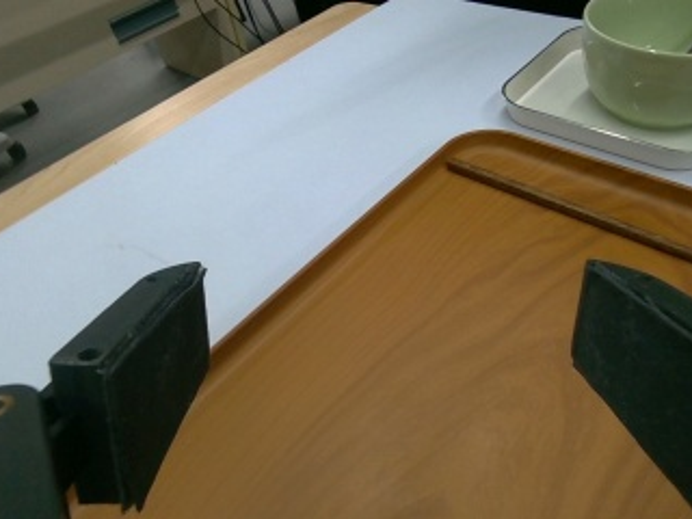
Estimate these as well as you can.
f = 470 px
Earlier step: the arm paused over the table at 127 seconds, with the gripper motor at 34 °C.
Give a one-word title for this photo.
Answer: Tabletop
Camera distance of the spot at (388, 76) in mm? Tell me briefly.
Answer: Approximately 421 millimetres.
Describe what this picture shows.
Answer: Two dark gripper fingers reach over a brown wooden tray on a white-covered table, with a green bowl on a small white tray in the upper right corner.
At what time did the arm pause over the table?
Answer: 127 seconds
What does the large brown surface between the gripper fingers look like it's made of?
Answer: Wood, with visible grain
Of the two, the spot at (78, 91) and the green bowl near (688, 65), which one is farther back? Tell me briefly.
Answer: Farther: the spot at (78, 91)
